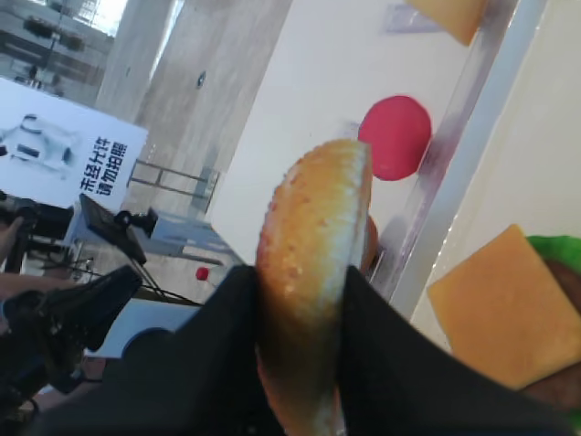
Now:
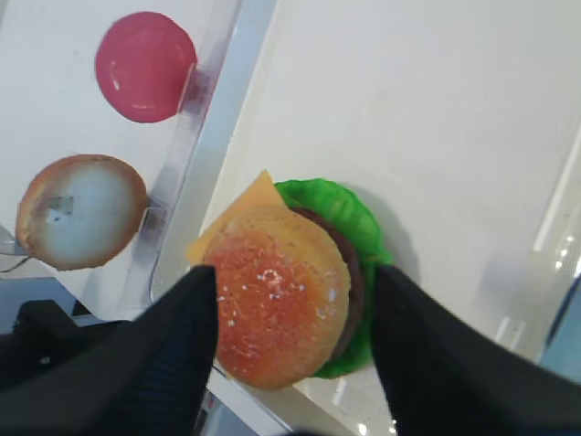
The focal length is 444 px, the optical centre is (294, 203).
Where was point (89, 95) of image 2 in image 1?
hidden
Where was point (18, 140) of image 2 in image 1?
[259, 195]
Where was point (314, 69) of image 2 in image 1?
[555, 137]
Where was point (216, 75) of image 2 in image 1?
[455, 143]
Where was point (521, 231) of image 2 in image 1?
out of view
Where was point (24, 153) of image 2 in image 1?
[263, 205]
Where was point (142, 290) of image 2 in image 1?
hidden
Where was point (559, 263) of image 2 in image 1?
out of view
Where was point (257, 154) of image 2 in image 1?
[489, 211]
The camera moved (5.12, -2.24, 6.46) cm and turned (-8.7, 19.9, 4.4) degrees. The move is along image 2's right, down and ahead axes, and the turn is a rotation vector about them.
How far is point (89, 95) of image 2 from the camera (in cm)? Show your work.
Same point in image 1: hidden, so can't triangulate
Depth by eye ≈ 47.0 cm
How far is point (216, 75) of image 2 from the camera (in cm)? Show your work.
Same point in image 1: (455, 143)
Lens distortion: small
Without the rotation = (455, 143) rotated by (8.7, -19.9, -4.4) degrees = (289, 71)
Shift in x = 289 − 216 = 73 px
Pixels from centre = 289 − 294 = -5 px
Depth = (focal length × move right − pixels from centre × move ahead) / shift = (444 × 5.12 − (-5) × 6.46) / 73 = (2273.28 − (-32.3)) / 73 = 2305.58 / 73 = 31.6 cm
